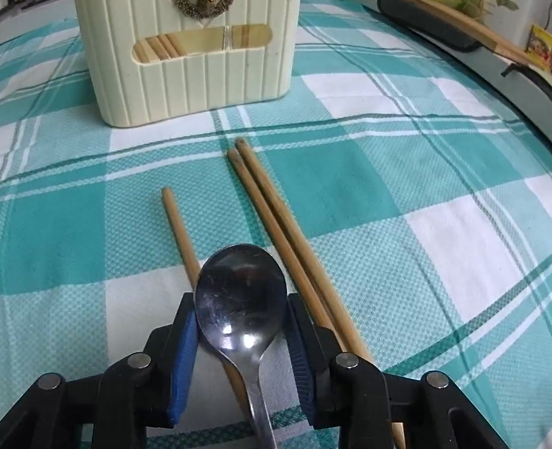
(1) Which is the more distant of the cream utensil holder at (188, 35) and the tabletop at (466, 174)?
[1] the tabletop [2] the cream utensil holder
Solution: 1
